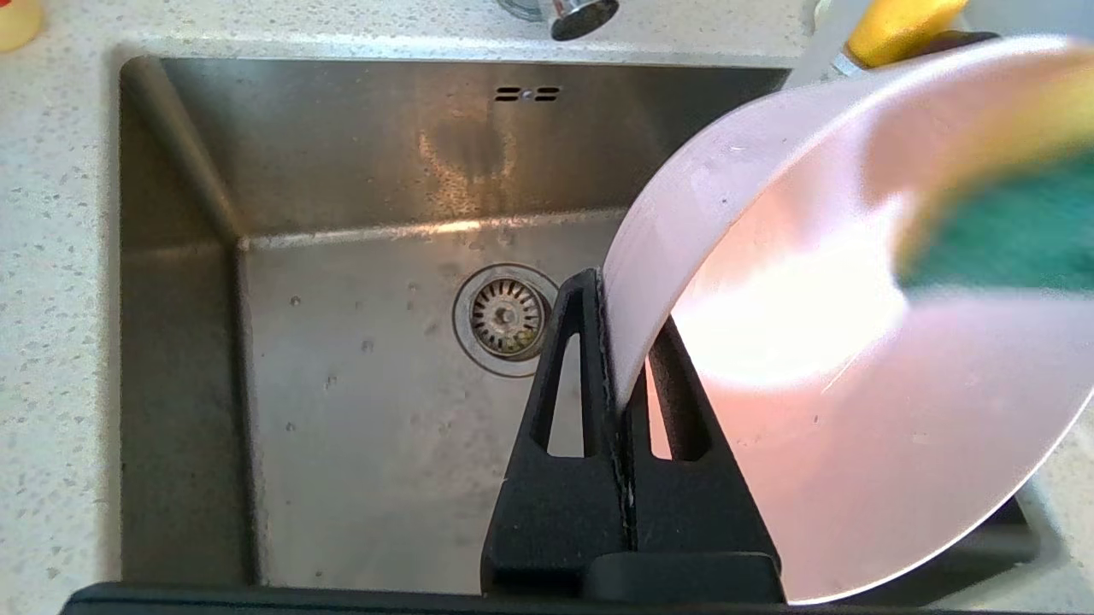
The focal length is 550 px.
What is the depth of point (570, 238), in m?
0.587
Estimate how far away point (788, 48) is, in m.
0.454
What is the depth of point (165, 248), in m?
0.324
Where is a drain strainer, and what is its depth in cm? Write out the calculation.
Position in the image: (507, 295)
Edge pixels: (485, 368), (515, 264)
Apparent span = √((515 − 485)² + (368 − 264)²) = 108 px
Real span ≈ 11.1 cm
Depth = focal length × real span ÷ apparent span = 550 × 11.1 ÷ 108 = 56.5 cm
